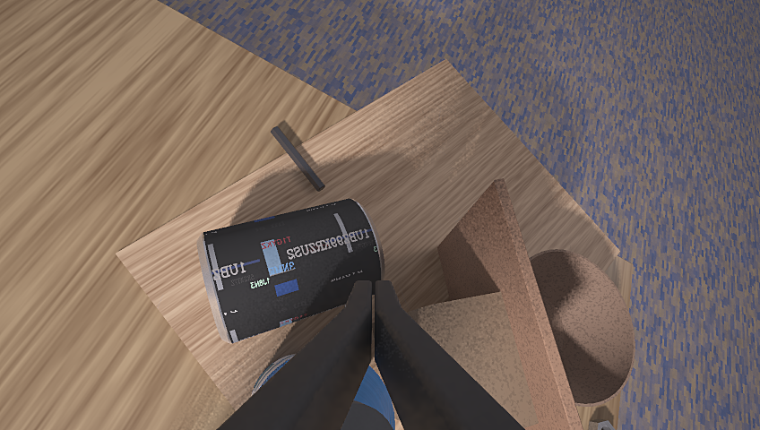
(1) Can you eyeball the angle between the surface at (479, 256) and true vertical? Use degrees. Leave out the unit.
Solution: 14
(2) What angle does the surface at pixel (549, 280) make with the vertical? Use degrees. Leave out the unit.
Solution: 35
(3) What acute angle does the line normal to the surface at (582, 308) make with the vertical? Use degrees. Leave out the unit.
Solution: 57
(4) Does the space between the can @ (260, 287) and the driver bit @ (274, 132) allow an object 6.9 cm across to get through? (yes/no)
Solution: no
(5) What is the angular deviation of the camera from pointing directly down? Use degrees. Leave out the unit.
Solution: 27
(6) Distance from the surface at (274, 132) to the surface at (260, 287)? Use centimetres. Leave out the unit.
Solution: 15.9
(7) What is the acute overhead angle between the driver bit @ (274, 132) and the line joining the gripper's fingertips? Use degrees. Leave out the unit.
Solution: 49
